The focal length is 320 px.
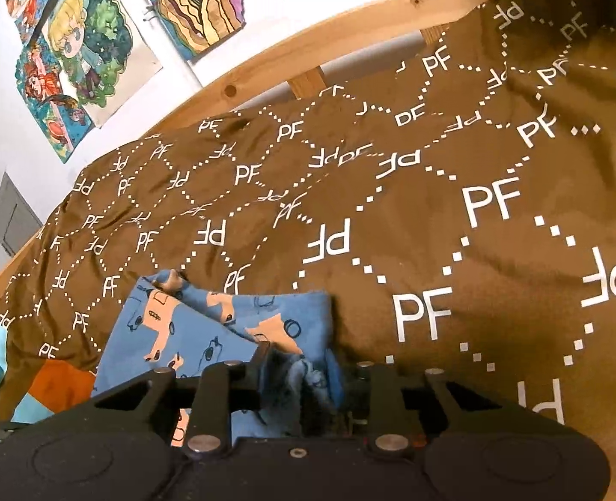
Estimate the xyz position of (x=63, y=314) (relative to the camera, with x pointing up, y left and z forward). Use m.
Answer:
(-0.079, 0.325, 0.328)

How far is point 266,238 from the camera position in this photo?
0.260 meters

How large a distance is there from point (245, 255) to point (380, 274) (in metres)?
0.143

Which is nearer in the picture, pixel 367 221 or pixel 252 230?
pixel 367 221

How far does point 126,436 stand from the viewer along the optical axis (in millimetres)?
49

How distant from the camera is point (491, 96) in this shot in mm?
212

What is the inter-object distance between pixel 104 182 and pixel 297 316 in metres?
0.448

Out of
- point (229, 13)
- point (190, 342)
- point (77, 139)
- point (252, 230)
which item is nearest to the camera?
point (190, 342)

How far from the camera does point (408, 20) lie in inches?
11.66

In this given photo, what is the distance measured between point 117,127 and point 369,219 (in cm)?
66.2

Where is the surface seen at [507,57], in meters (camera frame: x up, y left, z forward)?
(0.179, -0.180, 0.209)

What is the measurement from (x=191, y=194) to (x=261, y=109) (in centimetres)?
15.7

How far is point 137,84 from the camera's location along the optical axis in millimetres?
509

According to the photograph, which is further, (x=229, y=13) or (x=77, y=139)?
(x=77, y=139)

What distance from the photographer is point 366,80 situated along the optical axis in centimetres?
34.4

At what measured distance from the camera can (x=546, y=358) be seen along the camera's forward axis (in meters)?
0.106

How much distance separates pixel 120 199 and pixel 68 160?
0.535 meters

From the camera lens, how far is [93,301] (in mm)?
329

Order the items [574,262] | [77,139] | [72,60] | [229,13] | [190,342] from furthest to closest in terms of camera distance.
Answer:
1. [77,139]
2. [72,60]
3. [229,13]
4. [190,342]
5. [574,262]

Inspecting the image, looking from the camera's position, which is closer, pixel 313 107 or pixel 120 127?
pixel 313 107

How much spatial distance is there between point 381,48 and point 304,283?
1.102 ft

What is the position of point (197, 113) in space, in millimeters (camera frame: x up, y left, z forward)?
(220, 173, 455)

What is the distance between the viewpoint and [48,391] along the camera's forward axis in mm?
266
